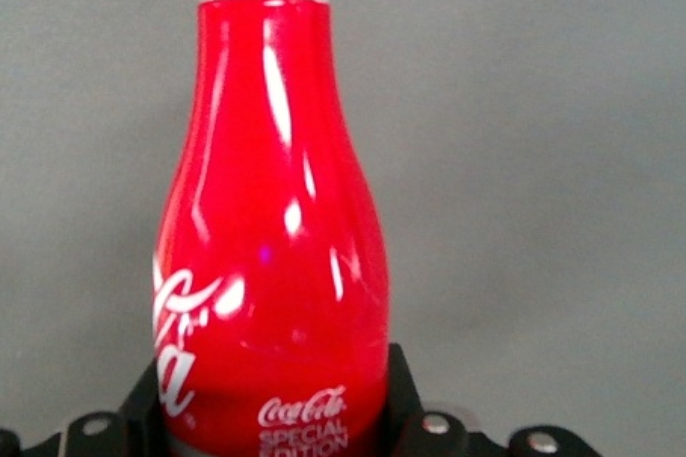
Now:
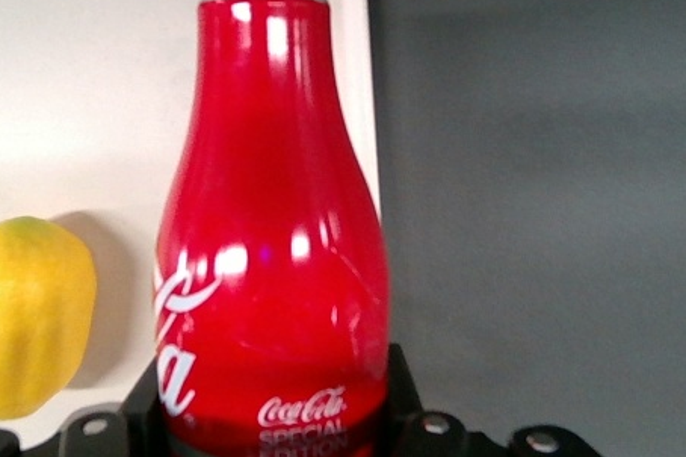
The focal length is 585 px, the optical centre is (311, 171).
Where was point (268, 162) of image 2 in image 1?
moved
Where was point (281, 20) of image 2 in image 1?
moved
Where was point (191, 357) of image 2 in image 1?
moved
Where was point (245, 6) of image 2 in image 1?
moved
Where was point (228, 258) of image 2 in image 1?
moved
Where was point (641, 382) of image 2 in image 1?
[145, 126]
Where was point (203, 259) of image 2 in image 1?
moved
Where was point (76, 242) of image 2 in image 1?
out of view
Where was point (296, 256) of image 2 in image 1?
moved
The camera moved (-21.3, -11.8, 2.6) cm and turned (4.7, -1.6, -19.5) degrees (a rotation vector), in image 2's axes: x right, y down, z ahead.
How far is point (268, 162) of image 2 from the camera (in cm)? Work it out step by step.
Match in image 1: it moved, so can't triangulate
Depth ≈ 10.6 cm
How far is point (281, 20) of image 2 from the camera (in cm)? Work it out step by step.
Match in image 1: it moved, so can't triangulate
Depth ≈ 10.6 cm
